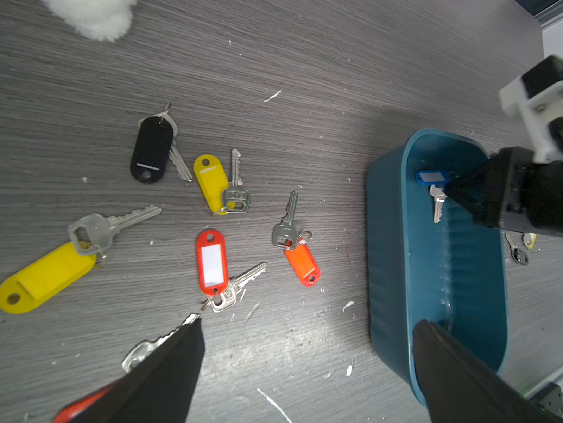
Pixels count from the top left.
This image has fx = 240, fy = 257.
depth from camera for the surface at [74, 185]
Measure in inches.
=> around 6.8 inches
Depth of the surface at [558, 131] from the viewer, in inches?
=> around 6.6 inches
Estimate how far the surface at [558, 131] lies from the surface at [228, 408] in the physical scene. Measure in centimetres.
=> around 34.0 centimetres
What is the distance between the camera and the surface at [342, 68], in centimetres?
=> around 26.5 centimetres
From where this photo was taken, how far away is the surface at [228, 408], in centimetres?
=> around 20.0 centimetres
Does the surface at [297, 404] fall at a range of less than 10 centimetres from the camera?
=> no
